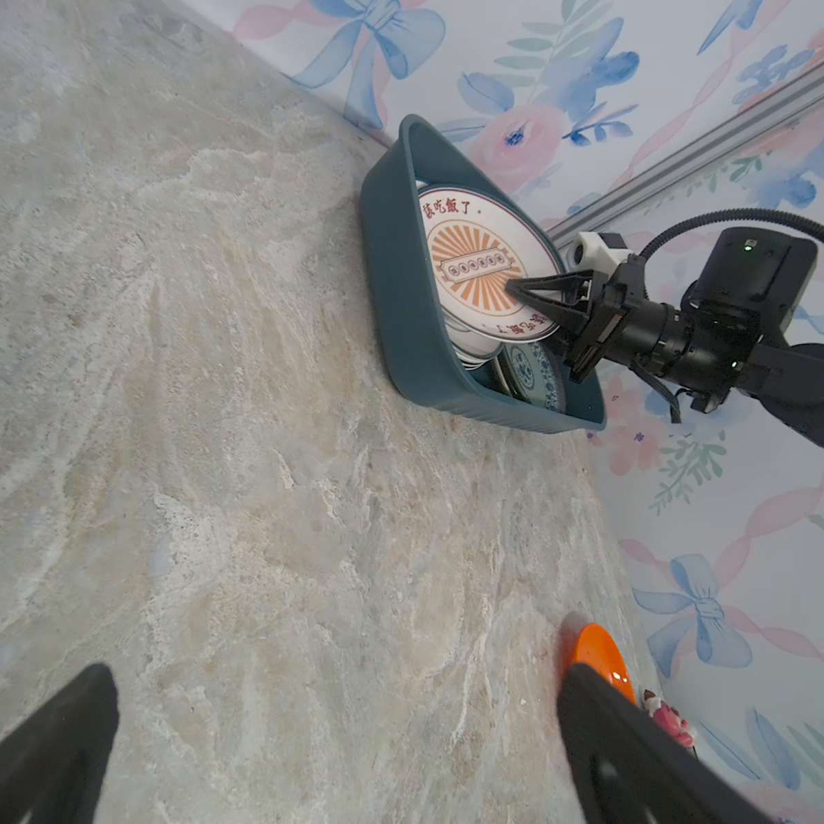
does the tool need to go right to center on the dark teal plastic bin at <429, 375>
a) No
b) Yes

b) Yes

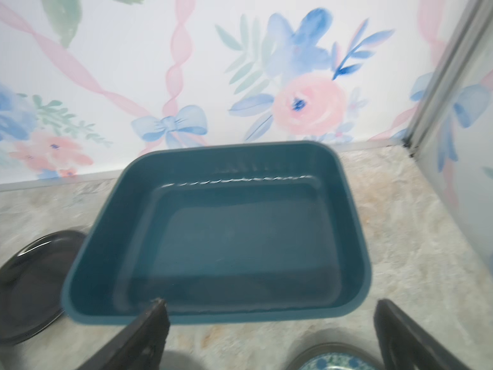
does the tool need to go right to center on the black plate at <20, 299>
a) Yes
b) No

b) No

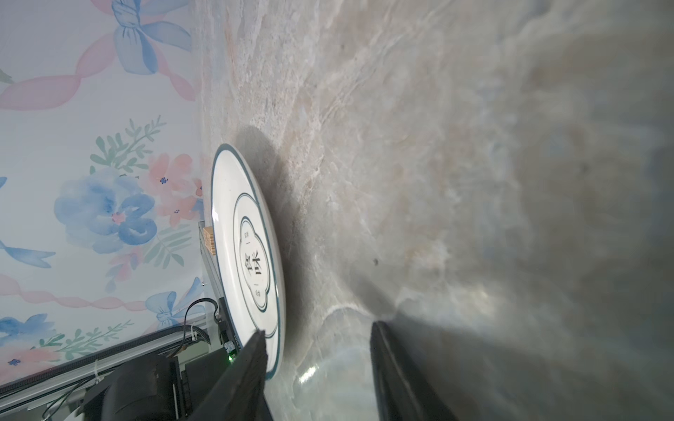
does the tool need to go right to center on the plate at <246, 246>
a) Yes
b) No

b) No

